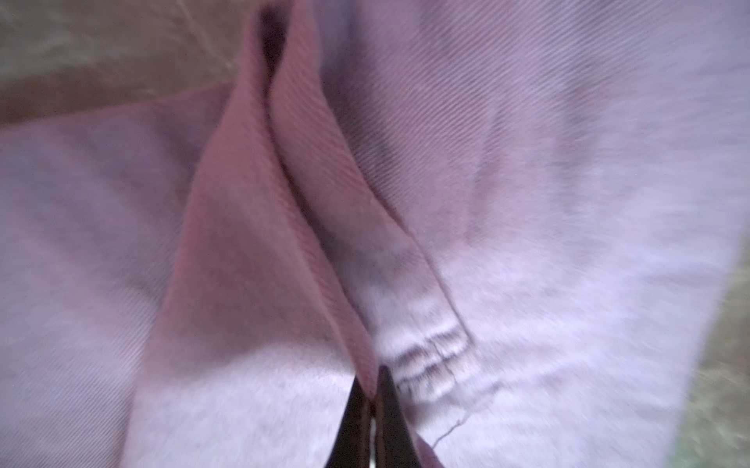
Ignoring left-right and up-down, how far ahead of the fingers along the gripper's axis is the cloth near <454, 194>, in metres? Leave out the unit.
0.023
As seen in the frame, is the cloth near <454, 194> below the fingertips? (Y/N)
N.
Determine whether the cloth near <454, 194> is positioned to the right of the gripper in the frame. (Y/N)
Y.
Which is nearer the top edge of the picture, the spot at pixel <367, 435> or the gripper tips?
The gripper tips.
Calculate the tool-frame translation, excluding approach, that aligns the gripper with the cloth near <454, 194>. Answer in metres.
0.028 to the right; 0.059 up
